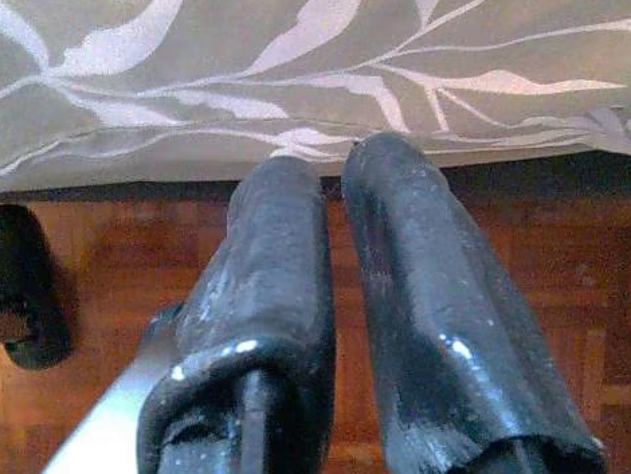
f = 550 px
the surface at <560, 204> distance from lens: 0.669 m
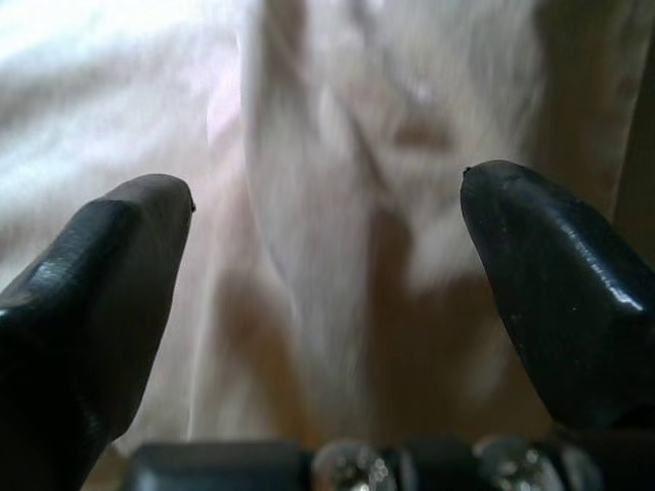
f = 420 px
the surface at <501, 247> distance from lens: 0.082 m
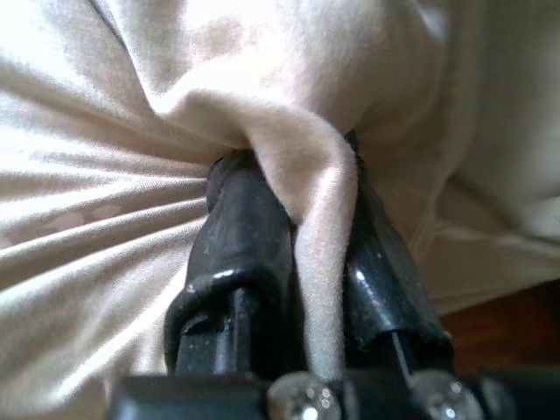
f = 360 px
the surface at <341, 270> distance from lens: 0.055 m
